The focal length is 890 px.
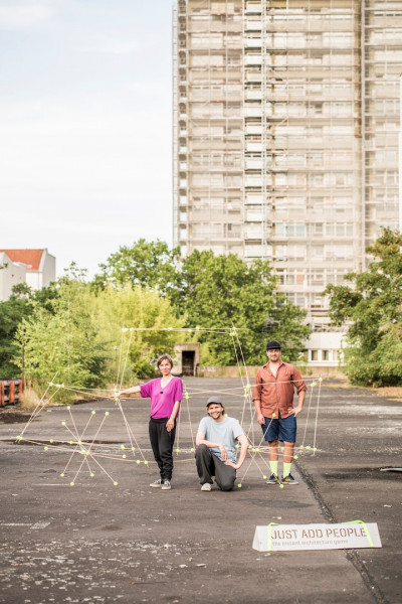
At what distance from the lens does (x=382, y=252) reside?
42688 mm

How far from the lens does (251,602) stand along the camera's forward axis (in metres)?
5.90

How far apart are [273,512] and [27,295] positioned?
235 ft

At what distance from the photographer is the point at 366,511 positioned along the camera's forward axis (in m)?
9.26

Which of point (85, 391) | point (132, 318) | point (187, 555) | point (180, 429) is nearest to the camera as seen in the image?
point (187, 555)

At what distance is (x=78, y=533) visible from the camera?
8.27 m

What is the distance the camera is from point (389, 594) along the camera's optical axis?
6.05 metres

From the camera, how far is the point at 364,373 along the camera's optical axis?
4384cm

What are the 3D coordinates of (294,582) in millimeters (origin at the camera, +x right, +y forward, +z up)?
(675, 6426, -2010)

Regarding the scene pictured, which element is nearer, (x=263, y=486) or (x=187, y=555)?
(x=187, y=555)

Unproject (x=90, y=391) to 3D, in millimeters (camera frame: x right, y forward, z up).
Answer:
(-4512, 36688, -3647)

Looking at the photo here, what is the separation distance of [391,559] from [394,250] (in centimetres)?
3648

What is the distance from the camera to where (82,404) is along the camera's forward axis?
1254 inches

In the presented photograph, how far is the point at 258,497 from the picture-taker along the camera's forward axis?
1040 centimetres

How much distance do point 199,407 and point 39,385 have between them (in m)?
5.96

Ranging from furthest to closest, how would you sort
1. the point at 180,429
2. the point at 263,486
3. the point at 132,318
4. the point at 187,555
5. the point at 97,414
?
the point at 132,318 > the point at 97,414 > the point at 180,429 > the point at 263,486 > the point at 187,555

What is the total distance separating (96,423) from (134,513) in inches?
523

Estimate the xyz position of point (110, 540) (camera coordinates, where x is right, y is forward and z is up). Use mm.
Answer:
(-808, 7945, -2111)

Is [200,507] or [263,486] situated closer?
[200,507]

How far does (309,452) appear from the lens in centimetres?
1587

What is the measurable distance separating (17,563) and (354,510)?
3.75 m

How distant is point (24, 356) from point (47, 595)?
89.8 feet

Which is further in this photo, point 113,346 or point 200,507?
point 113,346
